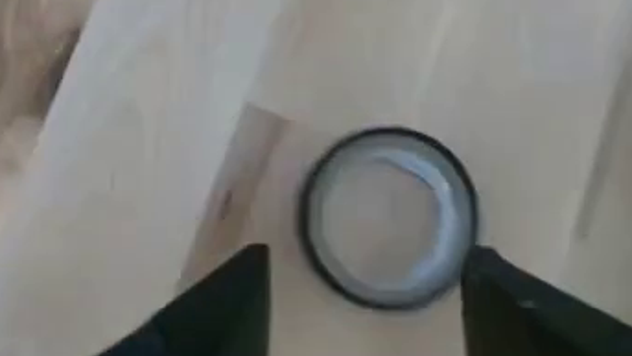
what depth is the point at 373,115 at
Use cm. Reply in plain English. Somewhere near 16.5 centimeters.
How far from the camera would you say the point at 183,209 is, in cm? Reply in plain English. Its depth is about 15.7 centimeters.
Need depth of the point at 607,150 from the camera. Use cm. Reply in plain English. I'd say 17.1 centimeters.
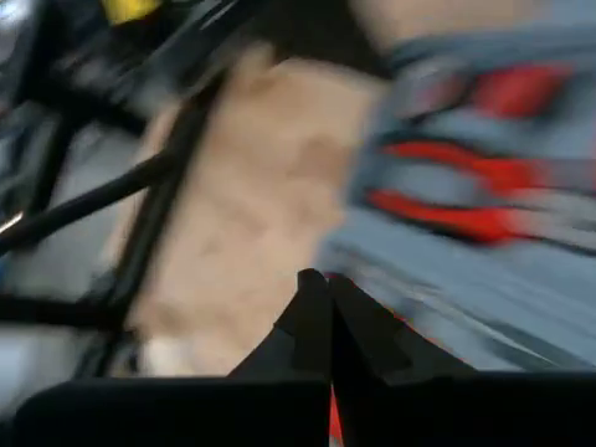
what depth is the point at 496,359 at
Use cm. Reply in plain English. Somewhere near 18.8 centimeters.
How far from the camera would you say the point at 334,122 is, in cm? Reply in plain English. Its depth is about 32.8 centimeters.
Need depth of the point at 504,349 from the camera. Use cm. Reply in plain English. I'd say 18.7 centimeters.
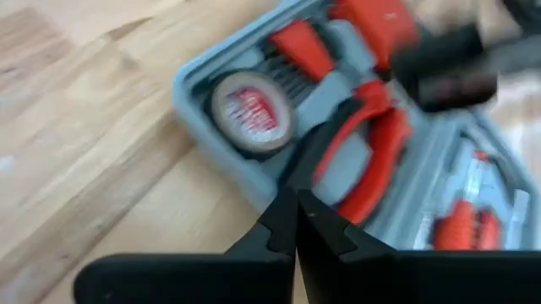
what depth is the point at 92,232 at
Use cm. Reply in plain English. Somewhere near 10.2 centimeters.
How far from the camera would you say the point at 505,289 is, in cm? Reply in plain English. Its depth is about 3.6 centimeters.
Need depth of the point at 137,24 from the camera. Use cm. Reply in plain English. I'd say 13.4 centimeters.
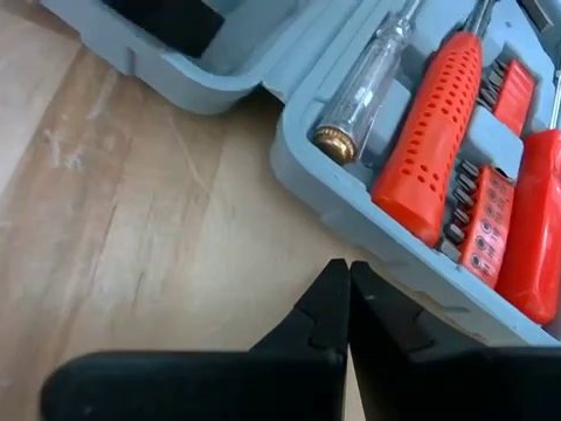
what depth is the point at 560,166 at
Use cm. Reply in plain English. Somewhere near 15.0 centimeters.
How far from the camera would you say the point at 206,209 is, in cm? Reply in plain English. Its depth is about 11.5 centimeters.
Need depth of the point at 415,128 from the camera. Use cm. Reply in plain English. I'd say 12.1 centimeters.
